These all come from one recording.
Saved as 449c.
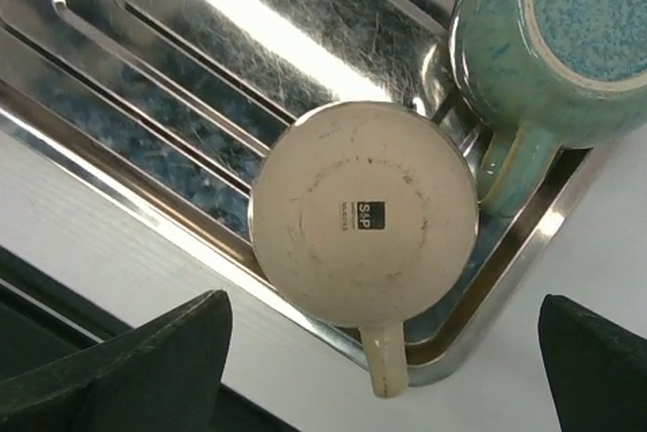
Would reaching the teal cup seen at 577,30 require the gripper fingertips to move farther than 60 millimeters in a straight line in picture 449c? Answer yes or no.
yes

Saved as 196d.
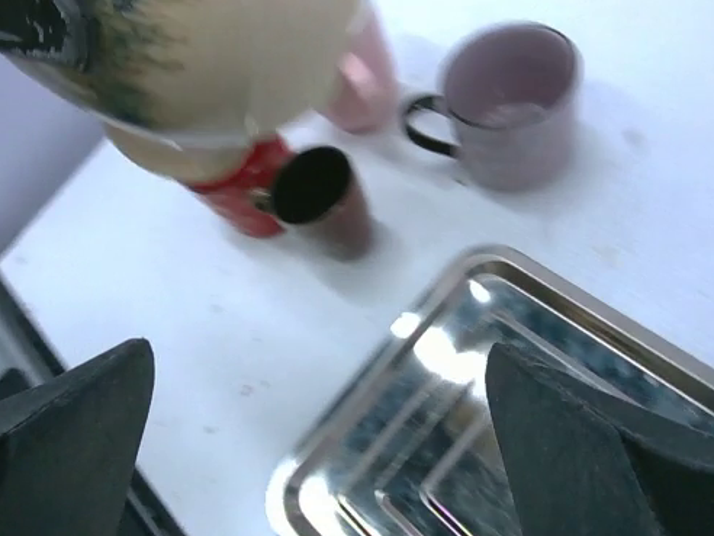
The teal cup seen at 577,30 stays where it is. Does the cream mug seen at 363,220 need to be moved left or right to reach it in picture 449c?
right

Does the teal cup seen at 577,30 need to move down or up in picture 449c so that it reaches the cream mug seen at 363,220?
down

